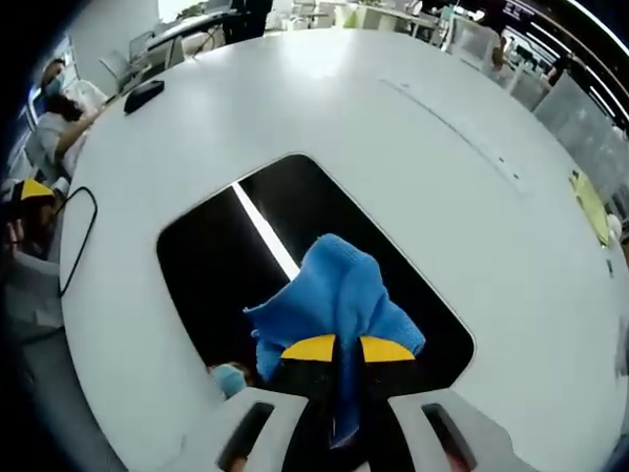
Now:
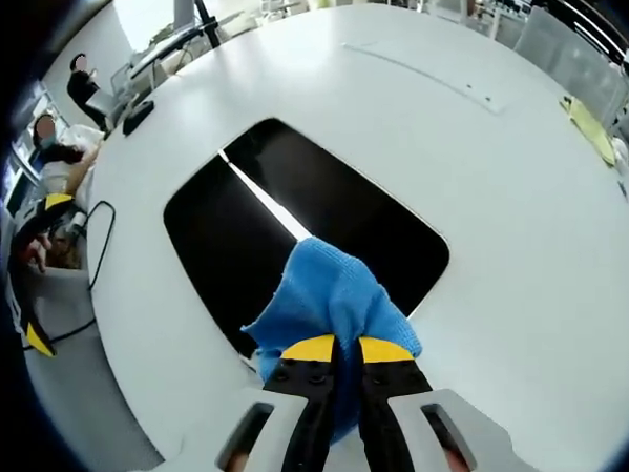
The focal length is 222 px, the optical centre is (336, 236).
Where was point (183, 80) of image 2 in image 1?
[199, 67]
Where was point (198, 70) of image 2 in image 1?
[216, 62]
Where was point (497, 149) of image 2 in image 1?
[519, 237]
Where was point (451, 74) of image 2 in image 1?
[485, 140]
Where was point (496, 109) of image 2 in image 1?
[522, 190]
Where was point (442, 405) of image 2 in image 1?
on the gripper
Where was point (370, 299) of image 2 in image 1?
moved
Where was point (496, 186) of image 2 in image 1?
[515, 279]
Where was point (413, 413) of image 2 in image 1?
on the gripper
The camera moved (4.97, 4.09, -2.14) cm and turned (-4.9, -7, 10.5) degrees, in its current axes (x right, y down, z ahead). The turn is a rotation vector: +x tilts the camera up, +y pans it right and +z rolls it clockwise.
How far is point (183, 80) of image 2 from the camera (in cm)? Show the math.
Same point in image 1: (199, 67)
Lens distortion: too large to triangulate
Depth by eye: about 34.4 cm
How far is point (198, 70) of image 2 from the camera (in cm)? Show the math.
Same point in image 1: (216, 62)
Lens distortion: too large to triangulate
Depth by eye: about 34.8 cm
